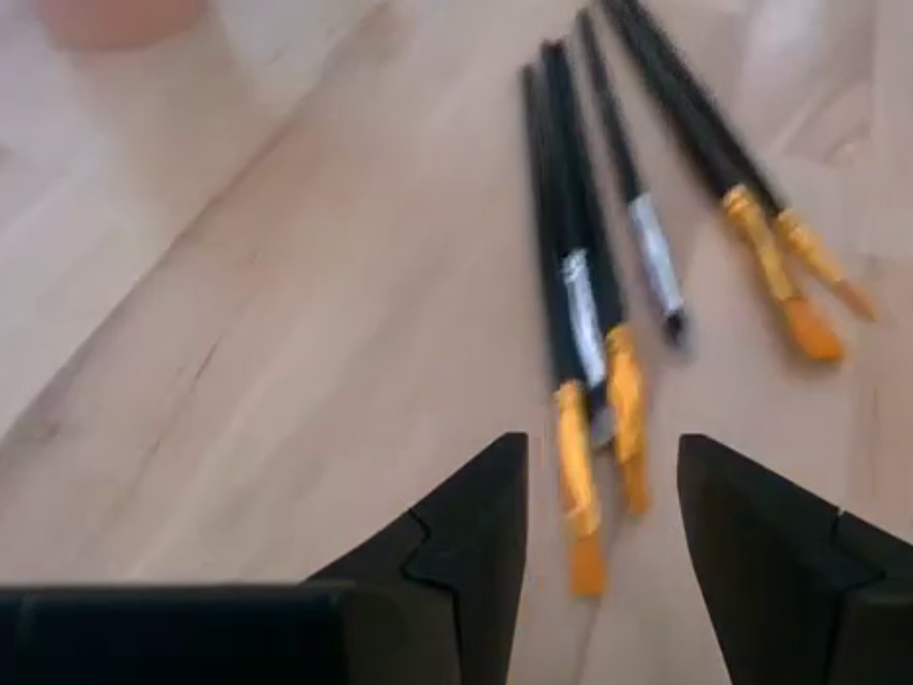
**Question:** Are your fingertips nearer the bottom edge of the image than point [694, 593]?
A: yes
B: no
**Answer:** B

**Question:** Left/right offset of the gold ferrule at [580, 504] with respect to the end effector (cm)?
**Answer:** Left: 0.3 centimeters

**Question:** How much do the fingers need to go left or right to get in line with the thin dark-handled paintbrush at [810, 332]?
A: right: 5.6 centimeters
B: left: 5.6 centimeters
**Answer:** A

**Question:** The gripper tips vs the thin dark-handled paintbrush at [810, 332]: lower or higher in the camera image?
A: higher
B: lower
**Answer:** B

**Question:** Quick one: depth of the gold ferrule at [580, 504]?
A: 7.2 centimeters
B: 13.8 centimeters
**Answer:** B

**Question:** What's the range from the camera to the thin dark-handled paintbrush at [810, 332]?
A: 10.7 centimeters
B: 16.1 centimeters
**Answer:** B

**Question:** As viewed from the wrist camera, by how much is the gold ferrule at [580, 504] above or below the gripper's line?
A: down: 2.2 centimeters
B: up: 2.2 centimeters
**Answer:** A

